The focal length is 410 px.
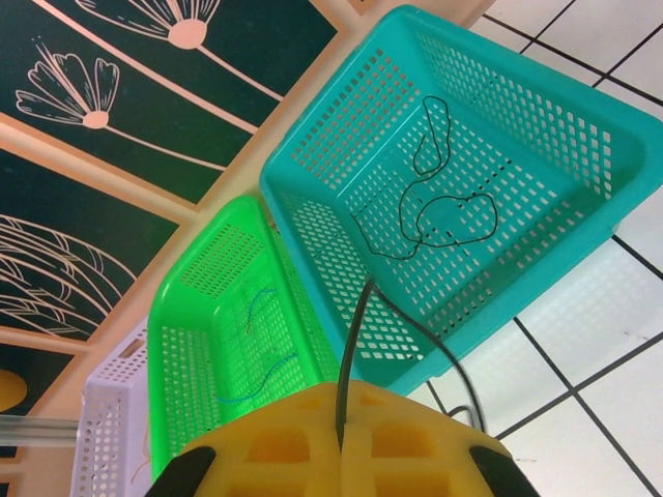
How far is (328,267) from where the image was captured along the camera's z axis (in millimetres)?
419

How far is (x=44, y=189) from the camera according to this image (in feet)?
1.689

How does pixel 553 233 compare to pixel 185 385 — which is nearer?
pixel 553 233

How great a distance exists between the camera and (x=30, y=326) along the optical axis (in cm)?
65.9

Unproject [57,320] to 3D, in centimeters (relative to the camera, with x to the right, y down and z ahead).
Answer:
(-45.2, 11.2, 66.8)

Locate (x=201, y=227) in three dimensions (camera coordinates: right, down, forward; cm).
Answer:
(-20.1, -4.0, 63.3)

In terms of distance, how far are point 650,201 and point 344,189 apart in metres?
0.334

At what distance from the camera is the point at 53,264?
593 mm

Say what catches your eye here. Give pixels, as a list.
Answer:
- black cable (355, 331)
- black wire (423, 142)

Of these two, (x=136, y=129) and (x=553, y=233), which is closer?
(x=553, y=233)

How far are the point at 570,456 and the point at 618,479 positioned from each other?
0.029m

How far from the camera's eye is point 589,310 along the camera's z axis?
1.034ft

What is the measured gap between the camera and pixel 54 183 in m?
0.514

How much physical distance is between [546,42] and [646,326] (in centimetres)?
30.9

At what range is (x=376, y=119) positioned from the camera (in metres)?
0.513

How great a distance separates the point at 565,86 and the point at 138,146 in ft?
1.546

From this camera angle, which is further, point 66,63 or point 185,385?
point 185,385

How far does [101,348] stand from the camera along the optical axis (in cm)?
74.5
